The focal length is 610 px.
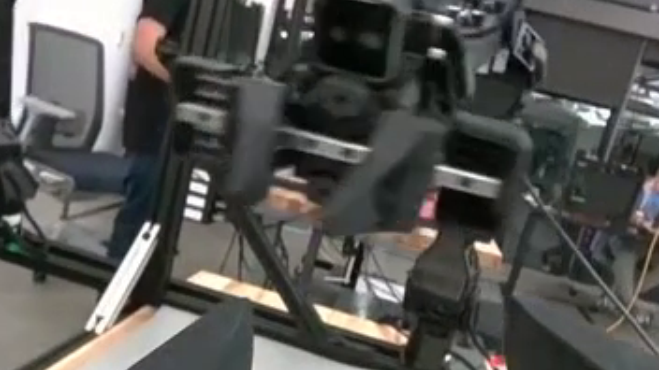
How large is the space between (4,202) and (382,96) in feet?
2.235

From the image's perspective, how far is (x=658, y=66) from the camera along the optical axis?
13.387 feet

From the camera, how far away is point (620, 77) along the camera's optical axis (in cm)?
410.4

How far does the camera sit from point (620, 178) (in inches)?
150.57

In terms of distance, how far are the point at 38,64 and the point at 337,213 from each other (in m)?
3.132

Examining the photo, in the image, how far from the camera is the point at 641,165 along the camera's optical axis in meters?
4.179

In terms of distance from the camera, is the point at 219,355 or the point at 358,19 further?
the point at 358,19

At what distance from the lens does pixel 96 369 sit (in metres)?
0.588

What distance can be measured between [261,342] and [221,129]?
0.475 m

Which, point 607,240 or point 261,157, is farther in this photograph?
point 607,240

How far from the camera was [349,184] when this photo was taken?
0.844 feet

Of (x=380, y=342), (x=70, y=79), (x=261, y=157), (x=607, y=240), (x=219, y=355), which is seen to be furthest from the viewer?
(x=607, y=240)

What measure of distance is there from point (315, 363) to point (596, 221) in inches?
141.53

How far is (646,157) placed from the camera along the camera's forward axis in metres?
4.164

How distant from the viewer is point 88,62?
3.029m

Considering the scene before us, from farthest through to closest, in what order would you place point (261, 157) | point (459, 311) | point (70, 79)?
point (70, 79), point (459, 311), point (261, 157)

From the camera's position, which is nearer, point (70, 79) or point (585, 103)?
point (70, 79)

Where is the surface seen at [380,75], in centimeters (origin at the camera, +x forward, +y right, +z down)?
(31.2, 2.6, -5.5)

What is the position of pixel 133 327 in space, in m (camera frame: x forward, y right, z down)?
(0.700, -0.228, 0.168)

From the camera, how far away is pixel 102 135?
342.2cm

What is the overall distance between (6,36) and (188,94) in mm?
682

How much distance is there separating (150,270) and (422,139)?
568 mm

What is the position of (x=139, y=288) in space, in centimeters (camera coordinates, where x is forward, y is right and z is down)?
(76.7, -24.1, 13.3)
